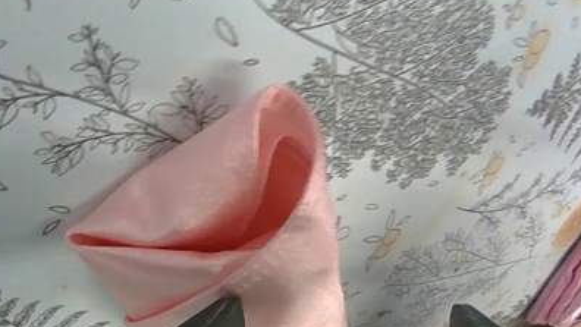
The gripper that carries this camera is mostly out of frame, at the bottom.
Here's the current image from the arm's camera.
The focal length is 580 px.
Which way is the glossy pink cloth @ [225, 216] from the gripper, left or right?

Left, as far as I can tell.

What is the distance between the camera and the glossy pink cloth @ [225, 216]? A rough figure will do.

Estimated at 14 cm.

